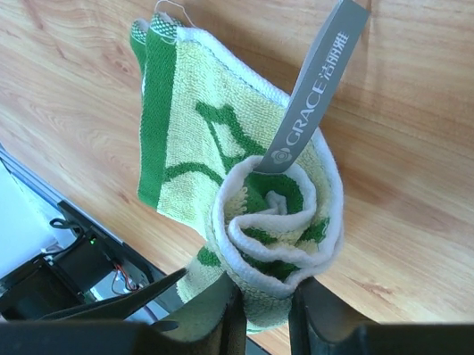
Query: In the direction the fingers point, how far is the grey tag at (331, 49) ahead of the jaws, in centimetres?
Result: Roughly 2.7 centimetres
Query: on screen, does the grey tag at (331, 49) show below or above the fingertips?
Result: Above
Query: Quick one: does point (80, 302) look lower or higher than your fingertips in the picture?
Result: Lower
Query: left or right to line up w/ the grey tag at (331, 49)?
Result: Right
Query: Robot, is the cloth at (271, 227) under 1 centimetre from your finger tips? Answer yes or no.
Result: No
